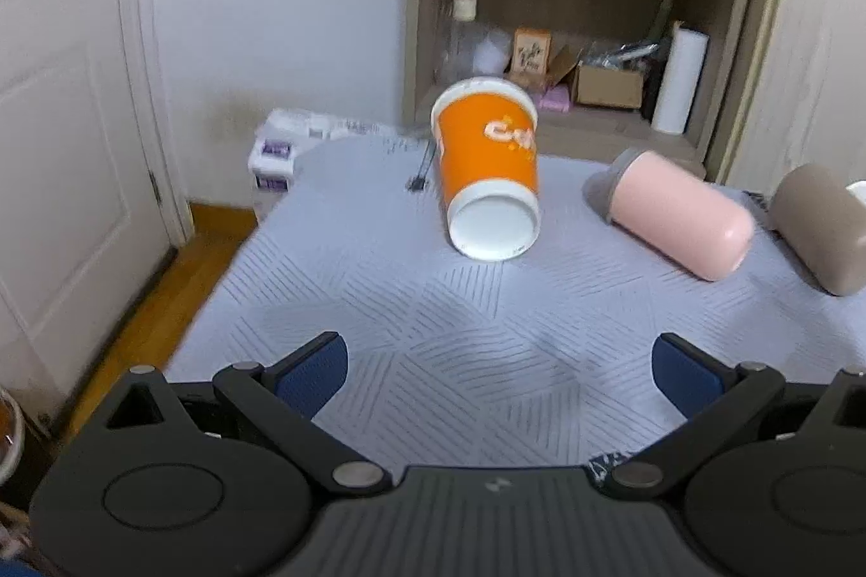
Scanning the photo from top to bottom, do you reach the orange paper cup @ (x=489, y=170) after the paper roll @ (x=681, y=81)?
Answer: yes
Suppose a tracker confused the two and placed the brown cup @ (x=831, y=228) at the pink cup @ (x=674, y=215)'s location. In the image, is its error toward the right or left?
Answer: left
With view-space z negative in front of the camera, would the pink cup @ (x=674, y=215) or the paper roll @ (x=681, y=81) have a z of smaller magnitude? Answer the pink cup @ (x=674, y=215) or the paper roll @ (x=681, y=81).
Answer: the pink cup
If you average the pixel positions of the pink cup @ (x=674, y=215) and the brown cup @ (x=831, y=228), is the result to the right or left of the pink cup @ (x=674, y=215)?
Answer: right
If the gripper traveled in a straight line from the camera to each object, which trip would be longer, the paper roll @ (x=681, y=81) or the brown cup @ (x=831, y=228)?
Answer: the paper roll
